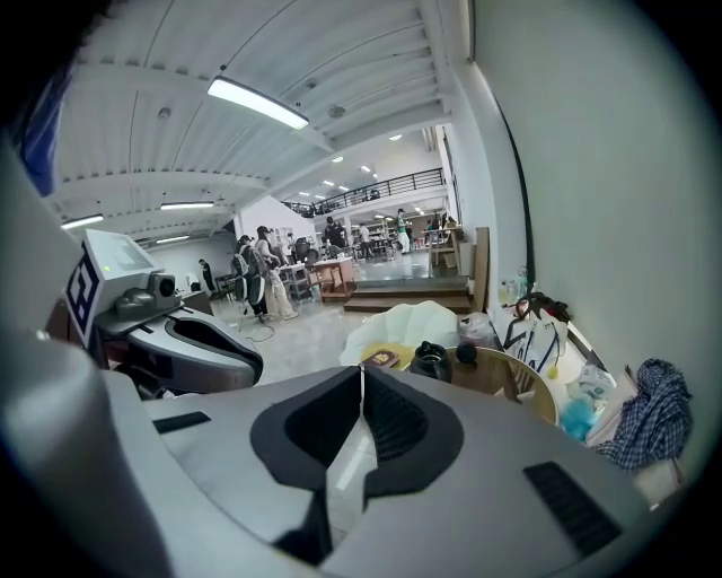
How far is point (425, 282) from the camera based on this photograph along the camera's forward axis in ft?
8.574

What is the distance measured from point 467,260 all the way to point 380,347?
6.229ft

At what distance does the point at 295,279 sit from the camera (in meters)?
3.549

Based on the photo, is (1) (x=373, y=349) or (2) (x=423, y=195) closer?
(1) (x=373, y=349)

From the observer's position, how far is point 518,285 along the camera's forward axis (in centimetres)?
104.8

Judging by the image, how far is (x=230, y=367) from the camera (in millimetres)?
98

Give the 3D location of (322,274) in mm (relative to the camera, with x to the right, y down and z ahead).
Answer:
(-751, -191, 3137)

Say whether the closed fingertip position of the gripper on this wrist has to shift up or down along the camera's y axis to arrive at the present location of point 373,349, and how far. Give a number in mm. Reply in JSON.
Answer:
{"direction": "down", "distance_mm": 432}

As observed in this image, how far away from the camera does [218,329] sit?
13.0 centimetres

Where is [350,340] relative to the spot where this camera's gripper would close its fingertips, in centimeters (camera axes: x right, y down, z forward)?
(-9.5, 41.1, 129.0)

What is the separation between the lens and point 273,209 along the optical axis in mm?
5015

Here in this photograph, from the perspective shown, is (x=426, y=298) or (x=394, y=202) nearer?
(x=426, y=298)

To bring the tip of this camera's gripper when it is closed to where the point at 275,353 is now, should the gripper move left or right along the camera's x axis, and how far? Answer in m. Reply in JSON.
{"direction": "left", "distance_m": 0.979}

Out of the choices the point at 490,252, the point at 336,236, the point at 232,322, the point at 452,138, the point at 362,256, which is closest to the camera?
the point at 490,252

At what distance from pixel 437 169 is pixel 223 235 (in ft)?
27.435

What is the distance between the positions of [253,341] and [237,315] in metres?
1.754

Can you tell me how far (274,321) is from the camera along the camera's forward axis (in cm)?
271.7

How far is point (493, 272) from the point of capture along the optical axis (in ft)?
4.333

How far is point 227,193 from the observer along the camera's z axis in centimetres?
333.8

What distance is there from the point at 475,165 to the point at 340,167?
5042 millimetres

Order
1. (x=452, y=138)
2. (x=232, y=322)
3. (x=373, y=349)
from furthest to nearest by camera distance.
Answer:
(x=232, y=322)
(x=452, y=138)
(x=373, y=349)

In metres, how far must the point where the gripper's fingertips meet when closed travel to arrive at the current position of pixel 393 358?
1.034

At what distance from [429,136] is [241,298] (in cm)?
767.1

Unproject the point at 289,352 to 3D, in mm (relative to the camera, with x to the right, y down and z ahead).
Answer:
(-808, 750, 1742)

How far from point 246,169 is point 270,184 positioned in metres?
0.744

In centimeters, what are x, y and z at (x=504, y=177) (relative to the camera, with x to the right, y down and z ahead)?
(107.6, -81.1, 94.3)

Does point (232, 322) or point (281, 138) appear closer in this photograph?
point (281, 138)
